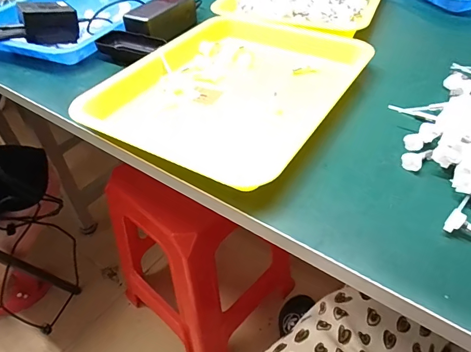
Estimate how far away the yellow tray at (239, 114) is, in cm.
47.8
